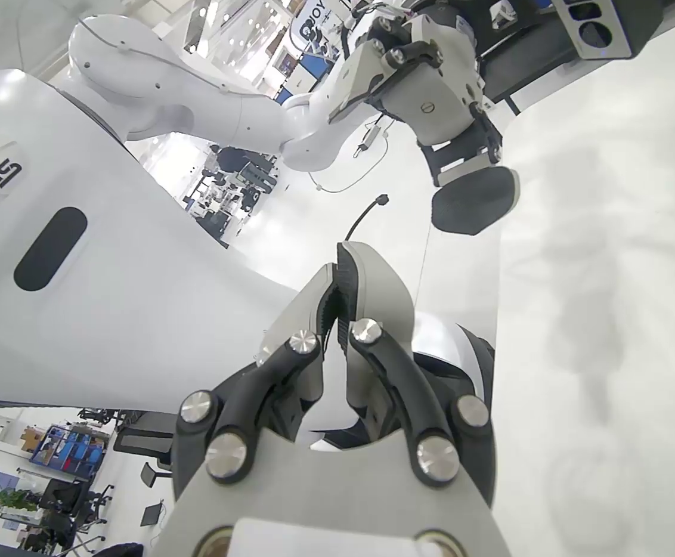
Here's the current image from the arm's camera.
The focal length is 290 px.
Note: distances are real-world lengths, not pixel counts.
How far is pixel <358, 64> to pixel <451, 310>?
Around 118.7 centimetres, point to point.

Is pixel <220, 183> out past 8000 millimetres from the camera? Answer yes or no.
No

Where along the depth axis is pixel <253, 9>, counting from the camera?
Approximately 452.8 centimetres.

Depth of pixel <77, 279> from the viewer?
21.8 centimetres or so.

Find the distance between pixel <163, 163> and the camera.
It's roughly 437.1 centimetres from the lens.

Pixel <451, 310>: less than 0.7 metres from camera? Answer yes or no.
No

